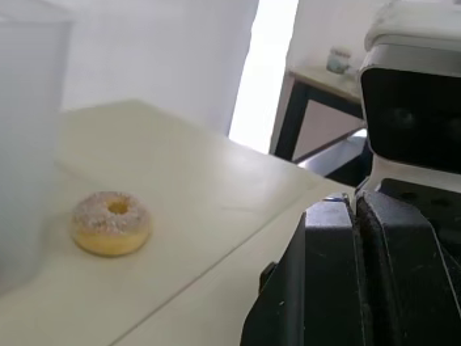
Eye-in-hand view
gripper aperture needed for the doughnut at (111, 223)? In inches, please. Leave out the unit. 3
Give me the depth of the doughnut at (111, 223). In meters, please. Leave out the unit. 0.48
